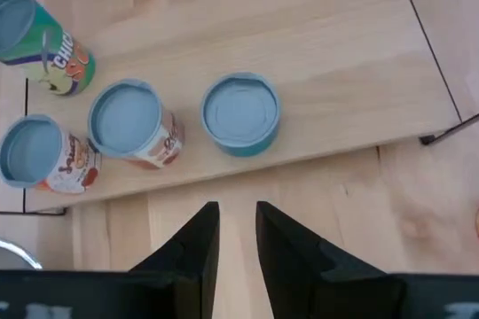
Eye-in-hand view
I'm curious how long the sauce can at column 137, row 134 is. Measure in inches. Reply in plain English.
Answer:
Judging from the image, the sauce can at column 137, row 134 is about 3.2 in long.
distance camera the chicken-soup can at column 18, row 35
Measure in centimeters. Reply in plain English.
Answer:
The chicken-soup can at column 18, row 35 lies at roughly 24.1 cm from the camera.
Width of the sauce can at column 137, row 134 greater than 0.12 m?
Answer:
no
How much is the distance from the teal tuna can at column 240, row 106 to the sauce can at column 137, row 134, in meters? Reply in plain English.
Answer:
Taking depth into account, the teal tuna can at column 240, row 106 and the sauce can at column 137, row 134 are 0.086 m apart.
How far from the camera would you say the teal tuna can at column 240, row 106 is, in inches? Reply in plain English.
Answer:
The range from the camera to the teal tuna can at column 240, row 106 is 9.3 in.
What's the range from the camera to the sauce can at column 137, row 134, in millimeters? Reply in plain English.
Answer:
In camera coordinates, the sauce can at column 137, row 134 has a depth of 223 mm.
